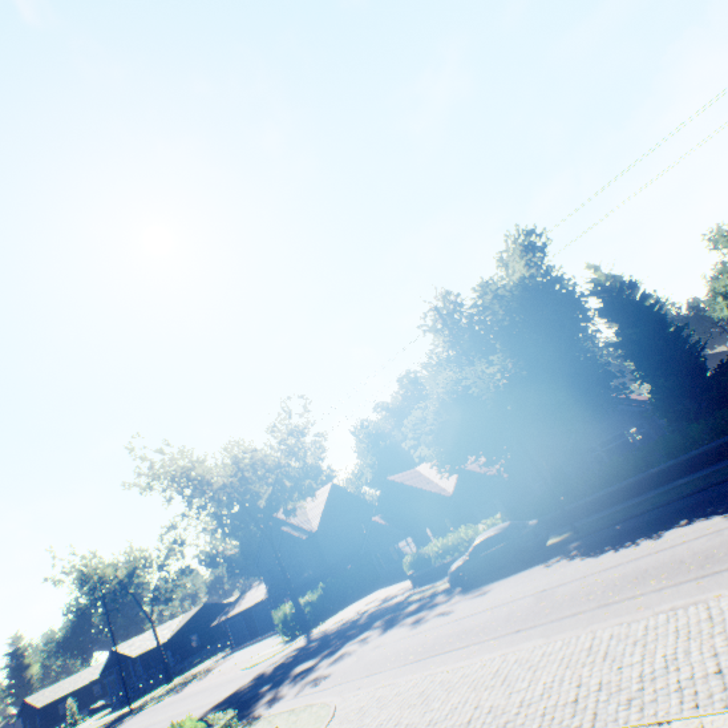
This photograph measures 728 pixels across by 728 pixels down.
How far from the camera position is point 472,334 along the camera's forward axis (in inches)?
982

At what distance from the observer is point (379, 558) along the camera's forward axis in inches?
1450

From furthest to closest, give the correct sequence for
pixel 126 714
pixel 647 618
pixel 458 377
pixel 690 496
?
pixel 126 714, pixel 458 377, pixel 690 496, pixel 647 618

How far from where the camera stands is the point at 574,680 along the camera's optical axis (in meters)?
7.11

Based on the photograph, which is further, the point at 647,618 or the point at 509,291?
the point at 509,291

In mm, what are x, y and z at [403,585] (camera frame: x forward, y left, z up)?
(29328, -2765, -15731)

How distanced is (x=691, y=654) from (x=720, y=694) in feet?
3.46

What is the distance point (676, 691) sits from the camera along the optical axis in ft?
18.7

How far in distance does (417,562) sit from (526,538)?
10.6 metres

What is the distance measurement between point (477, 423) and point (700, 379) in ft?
34.6

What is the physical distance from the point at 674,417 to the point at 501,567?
10577 mm

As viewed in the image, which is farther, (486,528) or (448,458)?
(448,458)

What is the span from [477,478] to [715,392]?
1678 centimetres

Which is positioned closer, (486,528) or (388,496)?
(486,528)

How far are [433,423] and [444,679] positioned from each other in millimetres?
13589

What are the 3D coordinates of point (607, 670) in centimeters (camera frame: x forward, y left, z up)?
(691, -408, -516)

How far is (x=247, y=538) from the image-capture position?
75261 mm

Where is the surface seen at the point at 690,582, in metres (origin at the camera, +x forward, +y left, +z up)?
(8.58, -6.72, -4.54)

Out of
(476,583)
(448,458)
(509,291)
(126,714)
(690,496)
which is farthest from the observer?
(126,714)

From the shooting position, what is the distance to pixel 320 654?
66.6ft

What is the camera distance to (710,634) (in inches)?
256

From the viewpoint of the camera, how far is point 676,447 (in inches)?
723

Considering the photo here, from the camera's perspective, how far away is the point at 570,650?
822 cm
